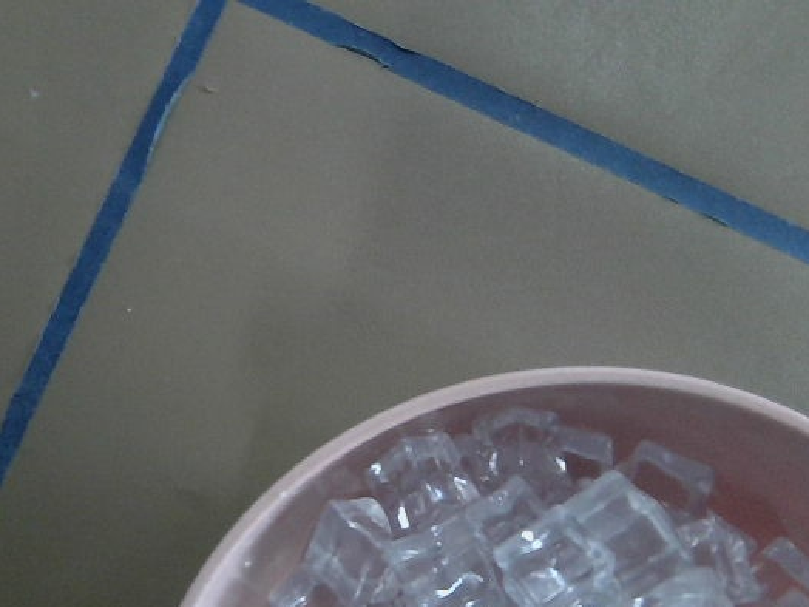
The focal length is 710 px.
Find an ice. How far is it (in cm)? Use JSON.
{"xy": [346, 555], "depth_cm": 20.5}
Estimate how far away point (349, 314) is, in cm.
25.4
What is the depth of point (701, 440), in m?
0.189
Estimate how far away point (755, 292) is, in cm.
24.5
